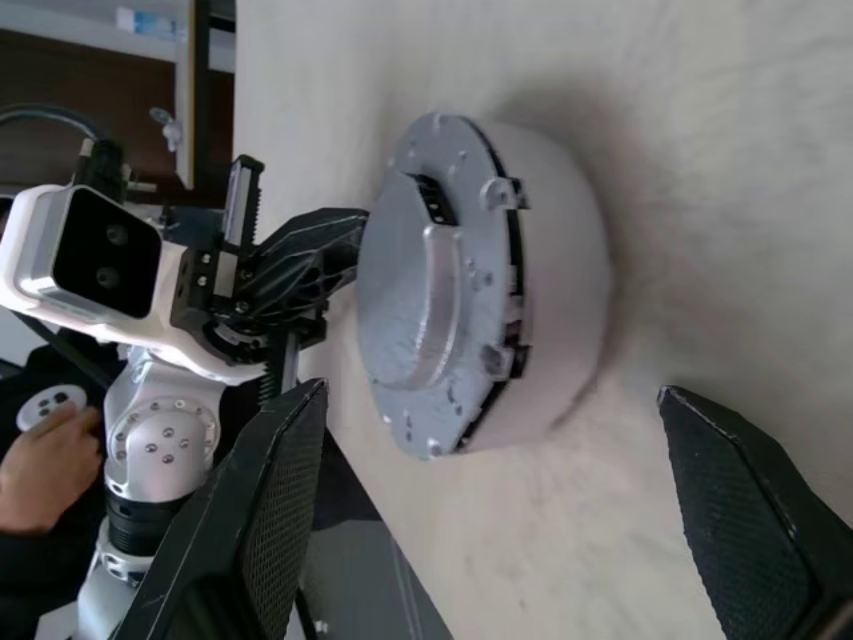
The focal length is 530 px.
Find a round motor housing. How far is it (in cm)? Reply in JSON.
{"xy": [484, 280], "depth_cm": 9.8}
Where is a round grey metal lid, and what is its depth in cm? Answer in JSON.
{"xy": [433, 286], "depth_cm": 10.5}
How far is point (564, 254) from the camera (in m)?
0.10
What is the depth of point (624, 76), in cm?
10.5
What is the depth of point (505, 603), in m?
0.15
